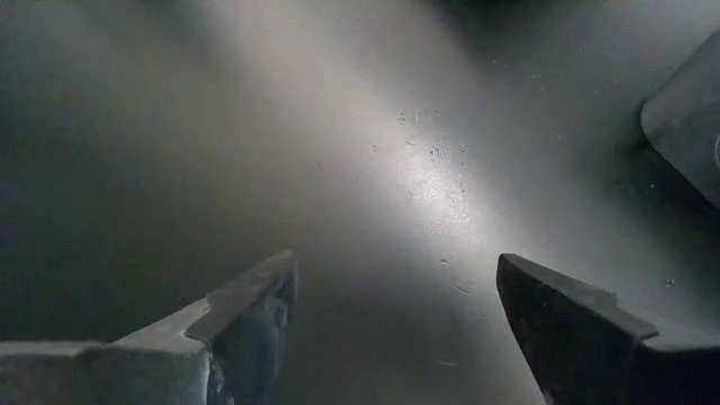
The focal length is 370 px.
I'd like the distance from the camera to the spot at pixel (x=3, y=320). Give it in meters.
Its depth is about 0.233 meters.
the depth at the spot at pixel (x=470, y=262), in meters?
I'd say 0.200 meters.
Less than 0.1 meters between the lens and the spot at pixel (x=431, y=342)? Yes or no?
No
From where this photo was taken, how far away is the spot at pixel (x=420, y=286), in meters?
Maybe 0.201 meters.
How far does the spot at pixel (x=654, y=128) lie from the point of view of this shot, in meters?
0.191 meters from the camera.
